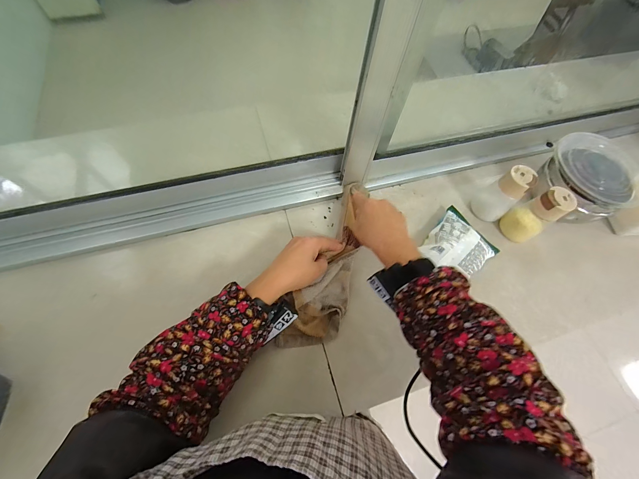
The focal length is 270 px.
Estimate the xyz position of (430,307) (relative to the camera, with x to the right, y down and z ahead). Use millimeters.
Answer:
(122, 75, 300)

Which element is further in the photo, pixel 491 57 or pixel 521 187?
pixel 491 57

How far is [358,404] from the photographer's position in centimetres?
39.2

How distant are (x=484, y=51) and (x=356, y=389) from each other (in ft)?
4.675

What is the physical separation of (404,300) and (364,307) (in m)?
0.133

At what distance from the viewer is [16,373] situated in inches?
14.76

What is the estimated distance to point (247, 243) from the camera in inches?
19.13

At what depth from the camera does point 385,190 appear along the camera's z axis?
0.552 meters

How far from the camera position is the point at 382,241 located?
1.224 ft

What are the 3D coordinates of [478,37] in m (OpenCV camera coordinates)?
(0.668, -0.849, 1.143)

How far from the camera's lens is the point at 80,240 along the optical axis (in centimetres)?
45.4

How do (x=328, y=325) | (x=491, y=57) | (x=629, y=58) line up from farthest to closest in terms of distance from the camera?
(x=491, y=57) → (x=629, y=58) → (x=328, y=325)

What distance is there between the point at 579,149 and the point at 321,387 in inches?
24.83

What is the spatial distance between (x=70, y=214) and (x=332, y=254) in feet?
1.395

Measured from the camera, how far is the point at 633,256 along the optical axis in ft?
1.738

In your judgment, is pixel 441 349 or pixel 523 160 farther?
pixel 523 160

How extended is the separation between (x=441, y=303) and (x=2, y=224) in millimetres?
625

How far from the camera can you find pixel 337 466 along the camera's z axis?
0.206 m

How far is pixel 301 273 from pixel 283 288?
0.034m

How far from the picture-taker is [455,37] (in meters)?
1.131

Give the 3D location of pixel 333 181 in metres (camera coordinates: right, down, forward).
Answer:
(0.028, -0.112, 0.529)

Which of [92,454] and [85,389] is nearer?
[92,454]

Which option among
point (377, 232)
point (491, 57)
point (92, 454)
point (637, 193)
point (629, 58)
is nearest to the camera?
point (92, 454)
